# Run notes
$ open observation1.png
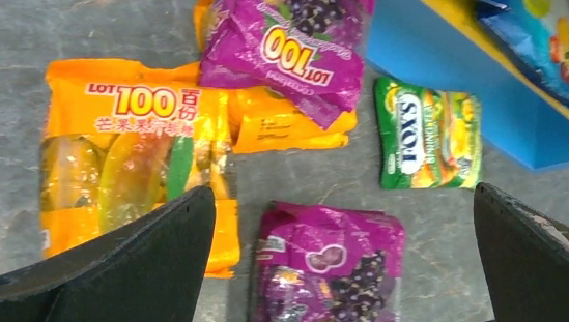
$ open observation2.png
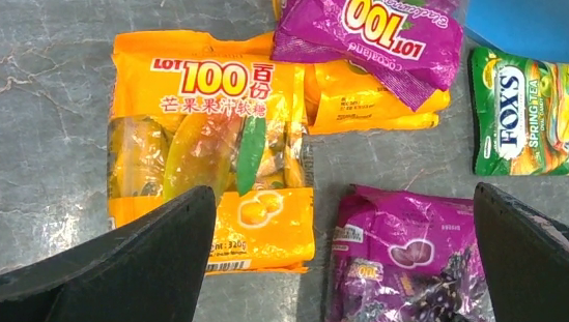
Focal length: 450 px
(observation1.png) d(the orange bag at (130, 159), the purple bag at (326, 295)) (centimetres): 19.5
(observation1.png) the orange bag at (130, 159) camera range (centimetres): 32.9
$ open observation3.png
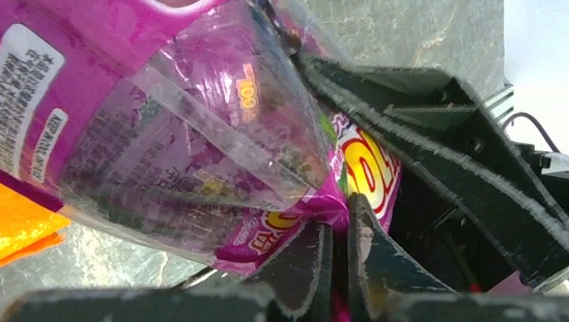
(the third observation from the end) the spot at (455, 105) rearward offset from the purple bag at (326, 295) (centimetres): 15.8
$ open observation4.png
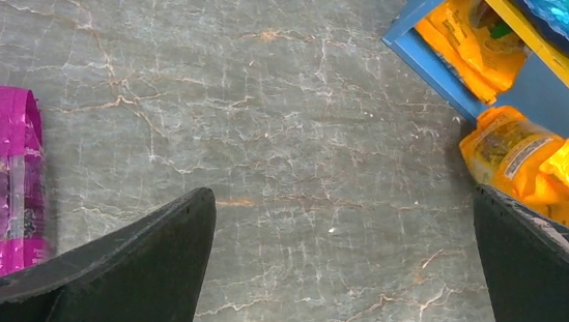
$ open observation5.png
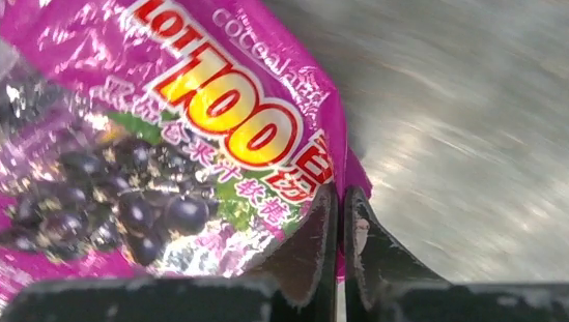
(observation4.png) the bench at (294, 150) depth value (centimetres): 42.5
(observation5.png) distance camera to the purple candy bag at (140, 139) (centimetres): 16.3
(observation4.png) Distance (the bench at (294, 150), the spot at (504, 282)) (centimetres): 31.8
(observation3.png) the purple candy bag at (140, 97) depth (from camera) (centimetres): 11.0
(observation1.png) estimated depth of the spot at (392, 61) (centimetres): 54.7
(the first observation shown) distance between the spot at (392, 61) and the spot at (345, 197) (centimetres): 18.8
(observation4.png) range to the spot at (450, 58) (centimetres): 48.2
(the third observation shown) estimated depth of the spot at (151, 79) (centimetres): 10.9
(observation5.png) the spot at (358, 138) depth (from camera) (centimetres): 19.9
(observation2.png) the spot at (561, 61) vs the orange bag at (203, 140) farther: spot at (561, 61)
